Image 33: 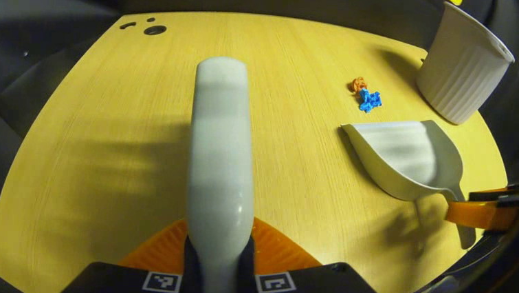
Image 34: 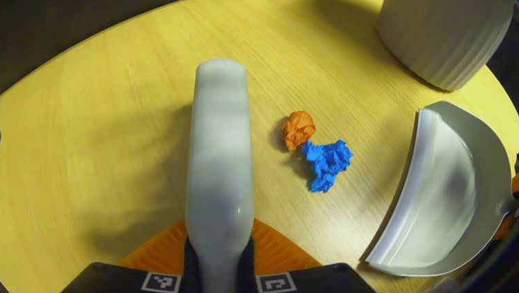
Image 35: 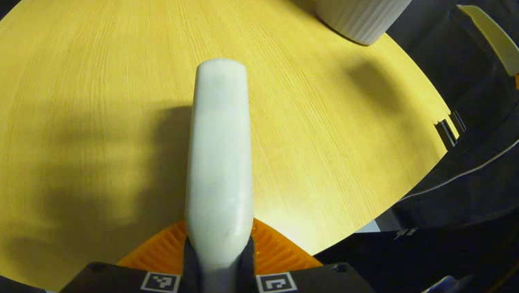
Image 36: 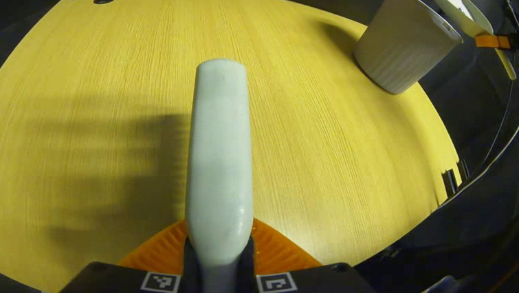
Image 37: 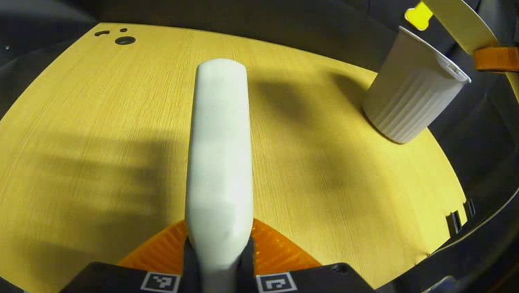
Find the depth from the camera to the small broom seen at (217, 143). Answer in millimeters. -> 120mm
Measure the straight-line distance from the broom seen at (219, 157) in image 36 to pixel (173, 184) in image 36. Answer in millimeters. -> 112mm
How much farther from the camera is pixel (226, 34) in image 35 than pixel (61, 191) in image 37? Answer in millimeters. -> 99mm
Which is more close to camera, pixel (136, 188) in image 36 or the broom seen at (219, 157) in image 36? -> the broom seen at (219, 157) in image 36
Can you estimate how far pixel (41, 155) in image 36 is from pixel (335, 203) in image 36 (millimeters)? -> 360mm
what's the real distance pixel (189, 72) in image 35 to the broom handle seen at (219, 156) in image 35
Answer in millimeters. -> 156mm
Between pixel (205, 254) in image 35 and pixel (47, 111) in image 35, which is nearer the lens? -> pixel (205, 254) in image 35
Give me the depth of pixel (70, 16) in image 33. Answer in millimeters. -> 291mm
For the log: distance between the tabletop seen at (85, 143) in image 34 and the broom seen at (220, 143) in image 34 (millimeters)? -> 170mm
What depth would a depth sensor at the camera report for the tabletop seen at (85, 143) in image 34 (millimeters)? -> 179mm
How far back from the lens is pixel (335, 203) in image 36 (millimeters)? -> 267mm
